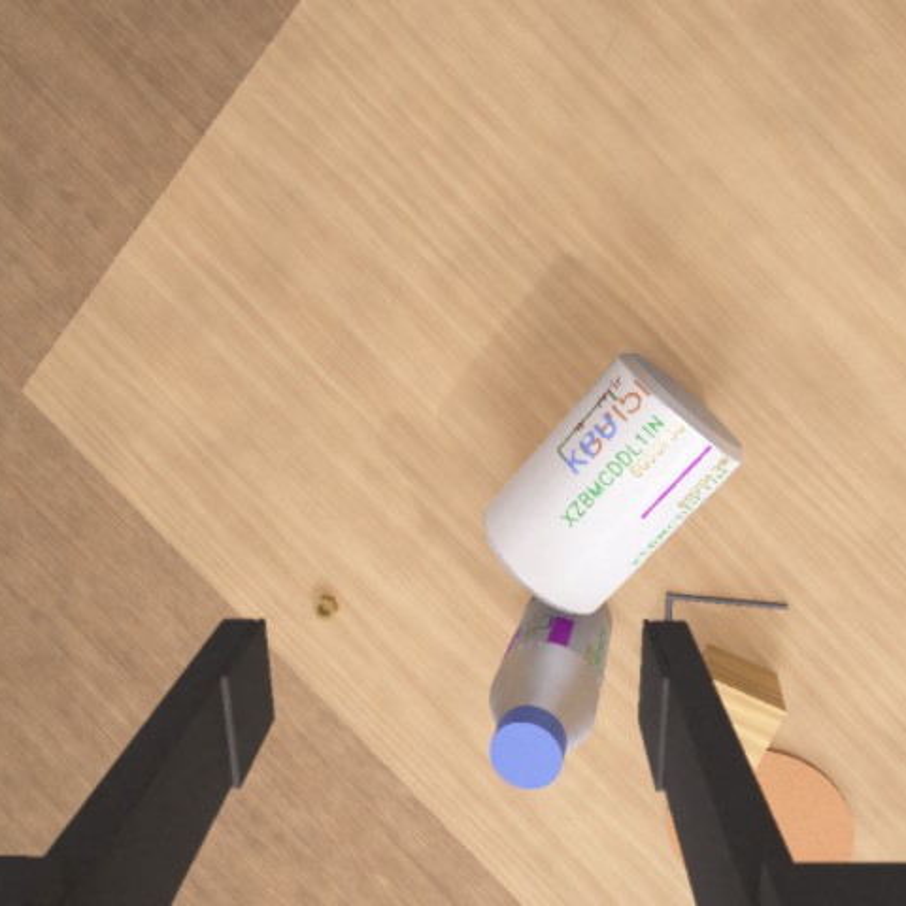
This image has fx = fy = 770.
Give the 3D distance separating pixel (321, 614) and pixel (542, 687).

18.1 centimetres.

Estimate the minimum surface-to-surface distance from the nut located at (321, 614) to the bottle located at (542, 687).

11.3 centimetres.

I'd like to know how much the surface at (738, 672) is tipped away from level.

90°.

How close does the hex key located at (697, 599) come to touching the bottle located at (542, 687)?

2.8 centimetres.

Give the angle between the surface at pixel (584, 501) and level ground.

11°.

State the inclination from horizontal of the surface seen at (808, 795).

0°.

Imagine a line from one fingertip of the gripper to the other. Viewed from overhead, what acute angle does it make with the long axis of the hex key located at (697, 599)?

0°.

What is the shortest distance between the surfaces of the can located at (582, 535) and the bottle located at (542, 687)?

0.6 centimetres.

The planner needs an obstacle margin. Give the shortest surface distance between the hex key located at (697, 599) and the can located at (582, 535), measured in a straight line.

3.8 centimetres.

